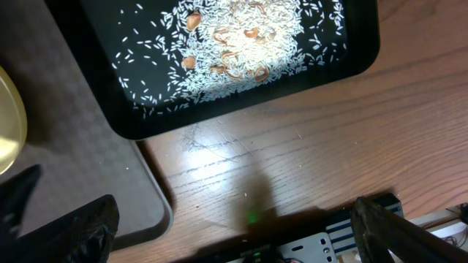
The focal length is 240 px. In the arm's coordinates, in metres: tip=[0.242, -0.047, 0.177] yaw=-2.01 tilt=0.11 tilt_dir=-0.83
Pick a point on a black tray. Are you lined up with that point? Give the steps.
Black tray: pixel (135, 128)
Going straight down, the gripper lands at: (226, 114)
Error right in the picture ≈ -0.100 m
Error up in the picture ≈ -0.019 m
Picture right, in the arm's axes = (cos(yaw), sin(yaw)) = (cos(-2.01), sin(-2.01)) = (-0.425, -0.905)
Picture up, in the arm's axes = (-sin(yaw), cos(yaw)) = (0.905, -0.425)
Move = error right × picture right + error up × picture up = -0.100 × (-0.425, -0.905) + (-0.019) × (0.905, -0.425) = (0.025, 0.099) m
Target = tip + move = (0.242, -0.047) + (0.025, 0.099) = (0.267, 0.052) m
Distance to move = √(0.025² + 0.099²) = 0.102 m
Lined up (within 0.02 m)? 0.102 ≥ 0.02, so no
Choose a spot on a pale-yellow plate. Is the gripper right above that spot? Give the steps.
Pale-yellow plate: pixel (13, 123)
Going straight down, the gripper lands at: (226, 114)
Error right in the picture ≈ -0.247 m
Error up in the picture ≈ -0.019 m
Picture right, in the arm's axes = (cos(yaw), sin(yaw)) = (cos(-2.01), sin(-2.01)) = (-0.425, -0.905)
Picture up, in the arm's axes = (-sin(yaw), cos(yaw)) = (0.905, -0.425)
Move = error right × picture right + error up × picture up = -0.247 × (-0.425, -0.905) + (-0.019) × (0.905, -0.425) = (0.088, 0.232) m
Target = tip + move = (0.242, -0.047) + (0.088, 0.232) = (0.330, 0.185) m
Distance to move = √(0.088² + 0.232²) = 0.248 m
Lined up (within 0.02 m)? 0.248 ≥ 0.02, so no
